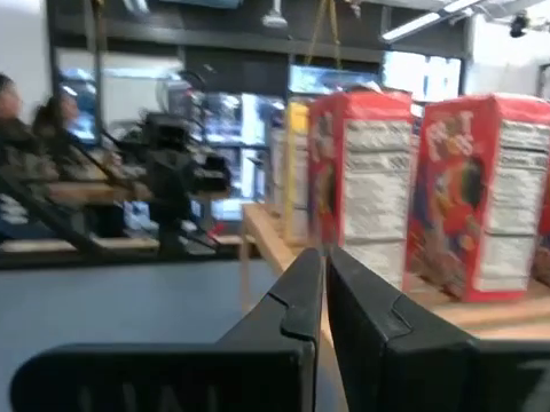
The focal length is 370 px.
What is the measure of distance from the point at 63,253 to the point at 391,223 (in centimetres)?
75.9

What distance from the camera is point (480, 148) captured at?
0.772 ft

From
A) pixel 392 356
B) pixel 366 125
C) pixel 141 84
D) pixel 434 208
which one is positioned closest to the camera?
pixel 392 356

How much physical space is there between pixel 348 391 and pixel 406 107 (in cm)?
18.9

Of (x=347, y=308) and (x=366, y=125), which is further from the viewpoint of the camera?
(x=366, y=125)

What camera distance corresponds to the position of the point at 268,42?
2879mm

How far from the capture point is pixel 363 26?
10.289 ft

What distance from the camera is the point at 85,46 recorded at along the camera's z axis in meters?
2.48

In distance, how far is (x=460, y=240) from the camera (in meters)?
0.25

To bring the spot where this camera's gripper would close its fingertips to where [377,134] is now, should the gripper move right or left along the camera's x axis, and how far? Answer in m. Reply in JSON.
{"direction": "right", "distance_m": 0.047}

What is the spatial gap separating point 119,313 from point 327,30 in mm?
2982

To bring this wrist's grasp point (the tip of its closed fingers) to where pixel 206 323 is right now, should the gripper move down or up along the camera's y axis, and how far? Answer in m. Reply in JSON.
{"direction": "down", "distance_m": 0.155}

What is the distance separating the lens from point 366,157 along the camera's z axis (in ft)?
0.74

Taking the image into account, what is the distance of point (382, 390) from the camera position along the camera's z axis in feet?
0.20

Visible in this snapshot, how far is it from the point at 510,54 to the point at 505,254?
379.1cm

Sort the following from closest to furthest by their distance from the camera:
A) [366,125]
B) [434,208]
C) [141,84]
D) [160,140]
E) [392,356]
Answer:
1. [392,356]
2. [366,125]
3. [434,208]
4. [160,140]
5. [141,84]

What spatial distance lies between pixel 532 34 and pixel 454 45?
625 millimetres

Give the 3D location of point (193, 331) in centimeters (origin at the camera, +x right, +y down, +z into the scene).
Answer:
(-11.5, 17.7, 52.9)

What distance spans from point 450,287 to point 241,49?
288.4cm

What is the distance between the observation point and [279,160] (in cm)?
42.3

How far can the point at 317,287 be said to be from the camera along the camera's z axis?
77 millimetres

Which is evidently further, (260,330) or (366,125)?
(366,125)

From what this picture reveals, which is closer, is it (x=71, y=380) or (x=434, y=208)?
(x=71, y=380)

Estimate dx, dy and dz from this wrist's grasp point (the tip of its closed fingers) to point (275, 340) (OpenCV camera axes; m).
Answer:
(-0.016, 0.003, -0.051)

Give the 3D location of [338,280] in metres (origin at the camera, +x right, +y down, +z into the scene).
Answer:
(0.015, 0.017, 0.085)

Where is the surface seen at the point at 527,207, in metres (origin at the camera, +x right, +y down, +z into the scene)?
(0.166, 0.001, 0.234)

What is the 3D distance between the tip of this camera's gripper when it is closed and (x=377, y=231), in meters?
0.13
